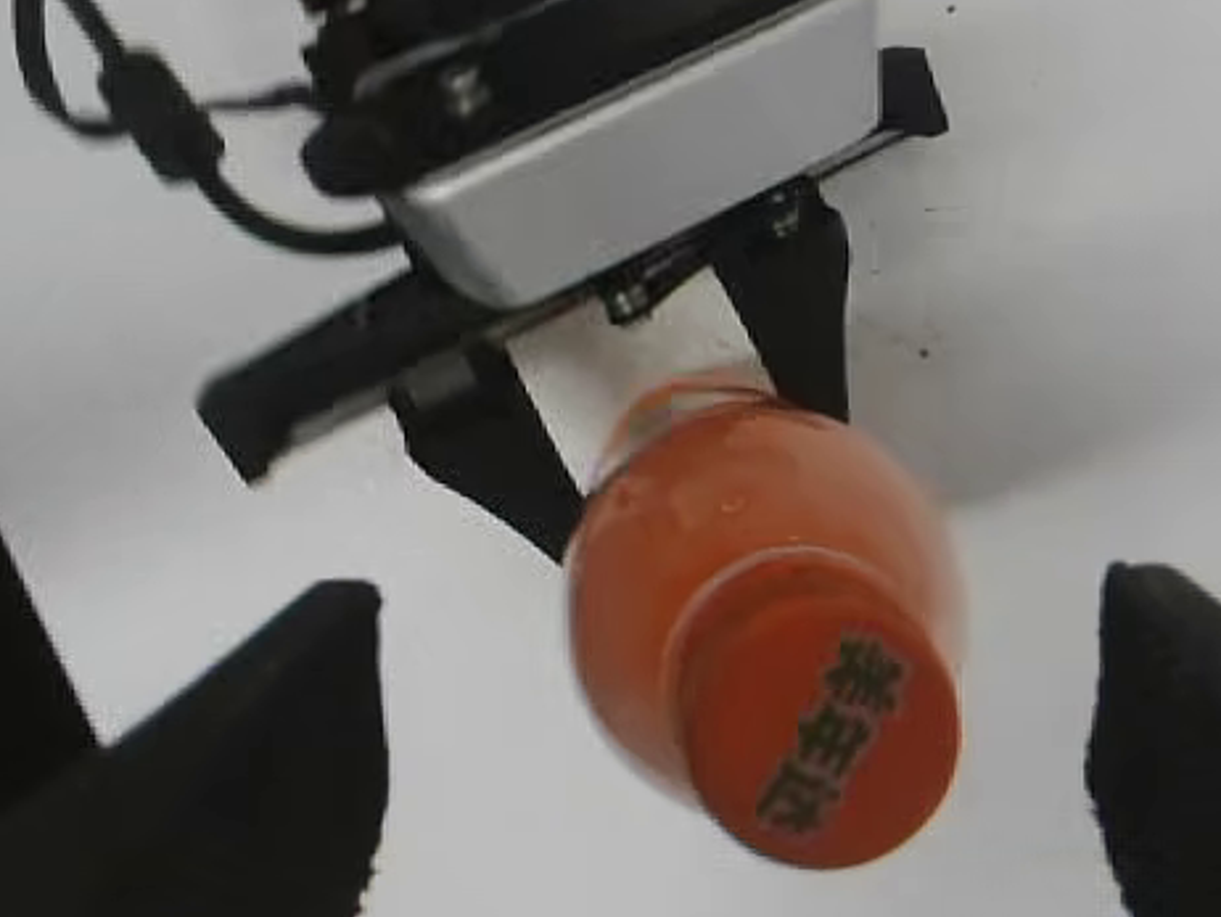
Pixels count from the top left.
How much jaw opening does the orange cap require?
1: 0.3 centimetres
2: 1.3 centimetres
3: 2.8 centimetres
4: 0.6 centimetres

3

How far off is the orange cap from whoever took this picture?
1: 13.4 centimetres
2: 44.0 centimetres
3: 24.3 centimetres

1

